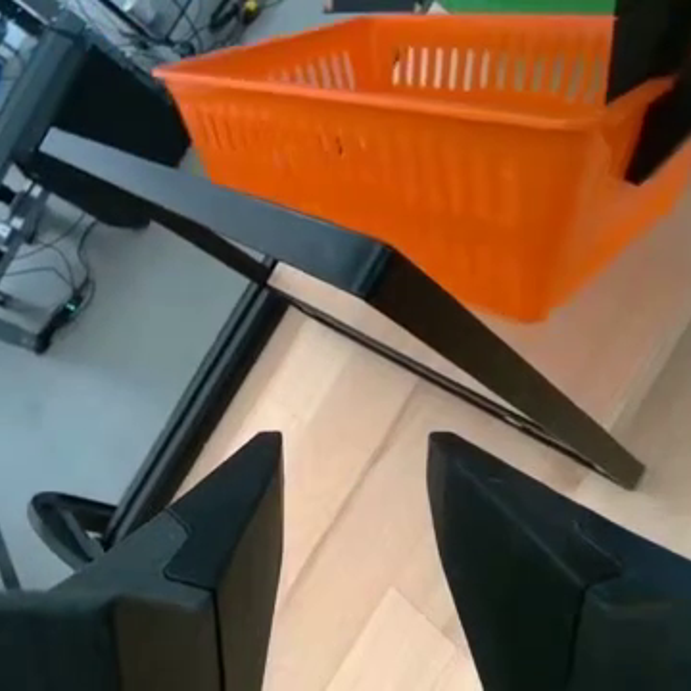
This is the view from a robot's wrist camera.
1. What's the camera's distance to the held basket located at [457, 154] (millimeters)? Tell me briefly.
Estimated at 145 mm.
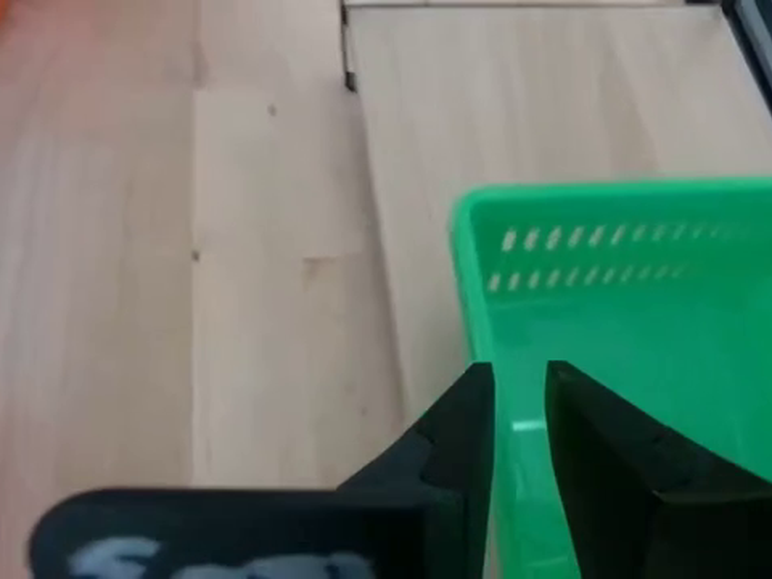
2. What's the camera's distance to the green basket located at [706, 336] (millimeters)? Tell me briefly.
Estimated at 190 mm.
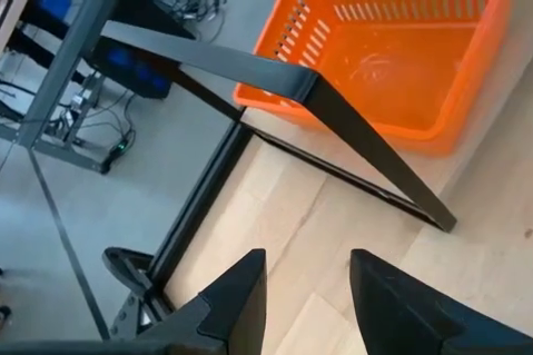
3. What's the camera's distance to the black frame bar located at [363, 134] (millimeters)? Tell me briefly.
Estimated at 135 mm.
